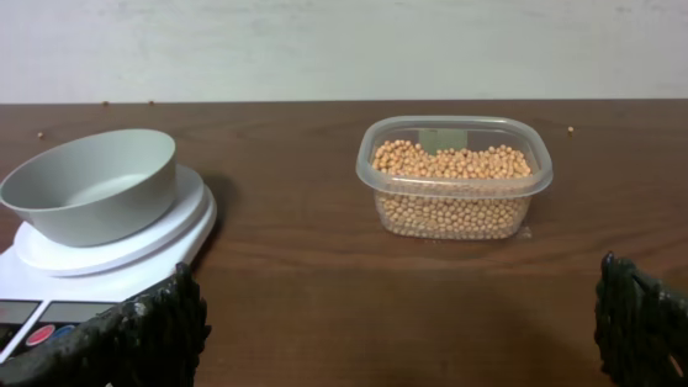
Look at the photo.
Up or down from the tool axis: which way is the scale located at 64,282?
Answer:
Down
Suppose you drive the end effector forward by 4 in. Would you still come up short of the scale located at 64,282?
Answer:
Yes
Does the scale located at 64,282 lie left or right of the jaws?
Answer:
Left
